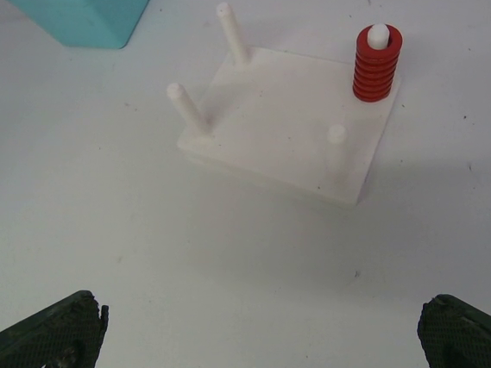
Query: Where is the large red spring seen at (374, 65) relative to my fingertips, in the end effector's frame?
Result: Right: 8.5 cm / up: 4.9 cm / forward: 18.7 cm
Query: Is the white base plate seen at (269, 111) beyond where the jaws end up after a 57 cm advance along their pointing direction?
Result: No
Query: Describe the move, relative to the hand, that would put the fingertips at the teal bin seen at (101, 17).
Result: Left: 16.1 cm / up: 8.4 cm / forward: 31.9 cm
